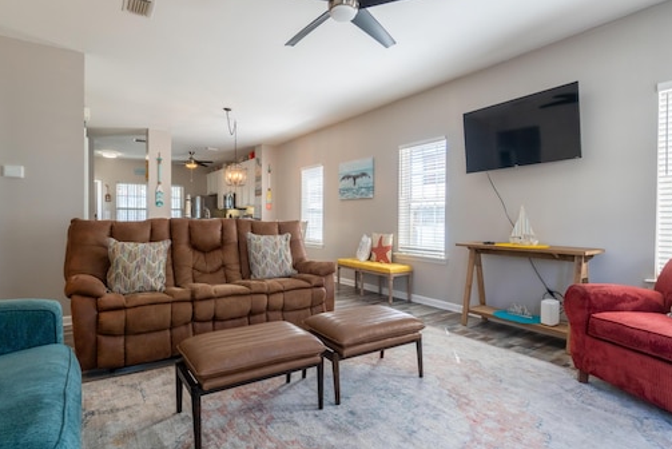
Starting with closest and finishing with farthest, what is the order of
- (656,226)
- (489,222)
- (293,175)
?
(656,226) → (489,222) → (293,175)

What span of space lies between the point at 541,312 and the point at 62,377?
333cm

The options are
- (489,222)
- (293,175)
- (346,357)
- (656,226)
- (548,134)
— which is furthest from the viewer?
(293,175)

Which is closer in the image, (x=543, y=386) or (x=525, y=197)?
(x=543, y=386)

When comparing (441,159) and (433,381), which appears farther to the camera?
(441,159)

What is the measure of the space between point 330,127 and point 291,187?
1.70 meters

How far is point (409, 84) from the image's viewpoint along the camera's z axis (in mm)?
4418

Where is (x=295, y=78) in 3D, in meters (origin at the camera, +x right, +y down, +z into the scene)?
(-0.46, -1.69, 4.25)

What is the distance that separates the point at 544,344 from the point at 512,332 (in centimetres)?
36

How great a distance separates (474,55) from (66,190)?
4215 mm

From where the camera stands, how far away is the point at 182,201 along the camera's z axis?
1092 centimetres

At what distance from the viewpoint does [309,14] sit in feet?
9.66

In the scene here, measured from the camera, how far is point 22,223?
136 inches

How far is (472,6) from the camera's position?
2765 millimetres

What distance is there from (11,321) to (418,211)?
4073mm

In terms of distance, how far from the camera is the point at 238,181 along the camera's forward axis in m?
6.46

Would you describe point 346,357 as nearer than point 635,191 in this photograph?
Yes

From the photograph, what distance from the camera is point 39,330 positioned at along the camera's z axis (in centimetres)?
161

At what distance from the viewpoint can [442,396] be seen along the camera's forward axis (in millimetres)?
2243

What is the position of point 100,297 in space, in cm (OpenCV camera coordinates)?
(-160, 49, 251)

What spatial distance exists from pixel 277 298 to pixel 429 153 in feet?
8.80

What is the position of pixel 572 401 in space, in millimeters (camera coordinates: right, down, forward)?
(1406, 1052, 2172)

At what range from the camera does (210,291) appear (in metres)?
2.87
